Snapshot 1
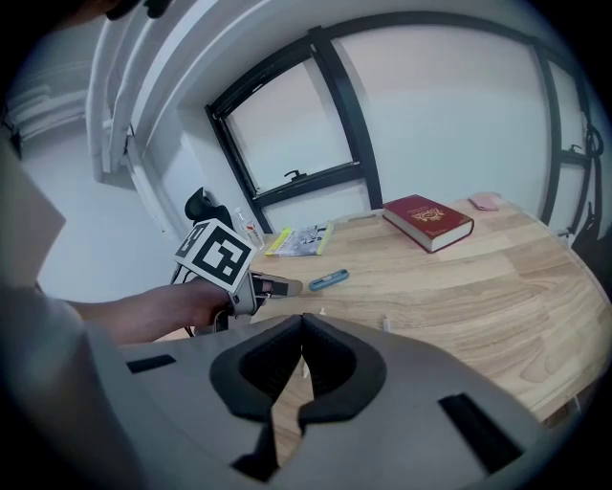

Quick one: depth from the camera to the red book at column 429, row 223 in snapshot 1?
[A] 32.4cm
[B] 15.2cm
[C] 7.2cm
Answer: A
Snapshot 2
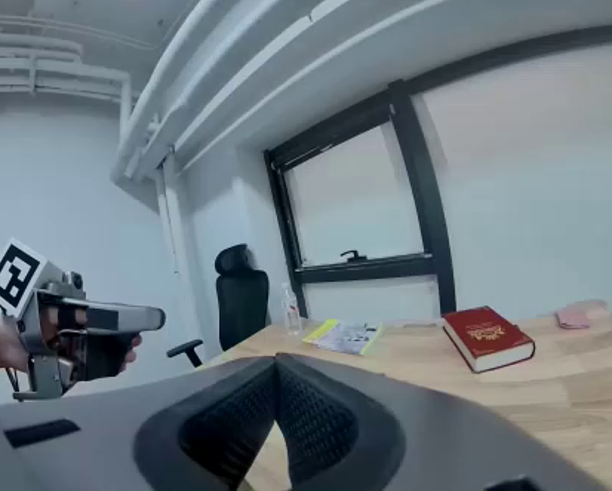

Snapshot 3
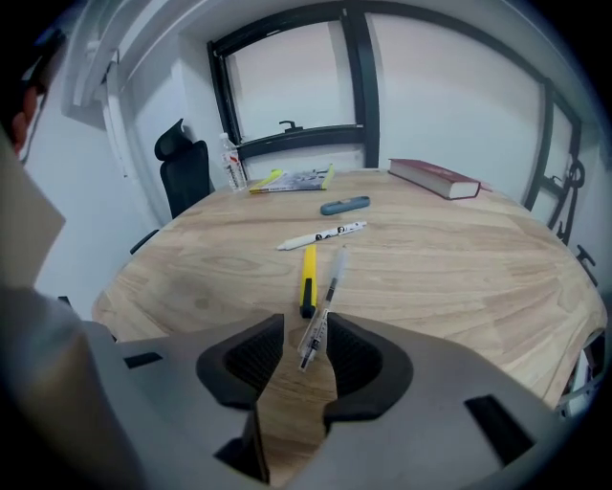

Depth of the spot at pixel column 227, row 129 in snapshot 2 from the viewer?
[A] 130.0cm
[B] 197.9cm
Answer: A
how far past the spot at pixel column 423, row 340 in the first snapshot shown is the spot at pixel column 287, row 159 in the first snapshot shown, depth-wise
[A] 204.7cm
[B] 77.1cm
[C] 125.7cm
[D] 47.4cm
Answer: B
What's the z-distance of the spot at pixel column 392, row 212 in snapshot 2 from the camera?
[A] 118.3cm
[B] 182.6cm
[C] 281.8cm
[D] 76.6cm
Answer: A
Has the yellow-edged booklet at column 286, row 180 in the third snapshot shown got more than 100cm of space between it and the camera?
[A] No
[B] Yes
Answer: A
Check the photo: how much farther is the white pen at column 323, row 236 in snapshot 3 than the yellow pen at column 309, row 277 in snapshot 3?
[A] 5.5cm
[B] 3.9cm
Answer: A
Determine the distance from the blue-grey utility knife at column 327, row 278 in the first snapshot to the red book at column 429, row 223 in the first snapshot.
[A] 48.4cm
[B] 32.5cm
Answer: B
